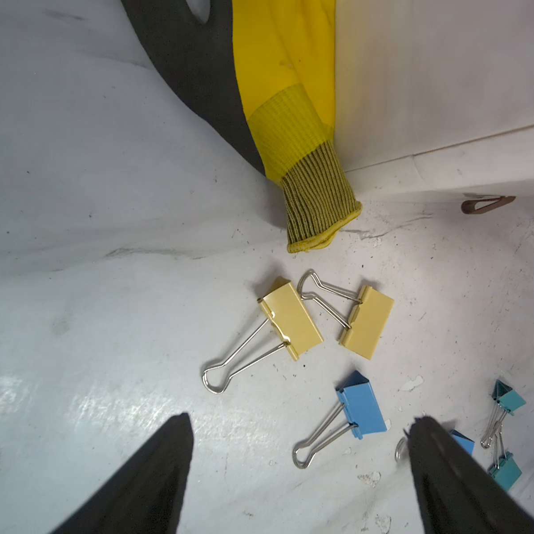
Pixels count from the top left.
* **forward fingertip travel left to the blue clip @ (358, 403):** 11.2 cm
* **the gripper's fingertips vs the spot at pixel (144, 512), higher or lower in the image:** higher
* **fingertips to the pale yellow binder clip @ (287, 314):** 11.1 cm
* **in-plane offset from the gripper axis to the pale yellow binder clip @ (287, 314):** 1.3 cm left and 3.3 cm down
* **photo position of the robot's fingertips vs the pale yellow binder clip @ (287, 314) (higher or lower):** lower
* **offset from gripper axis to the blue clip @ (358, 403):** 4.4 cm right and 12.4 cm down
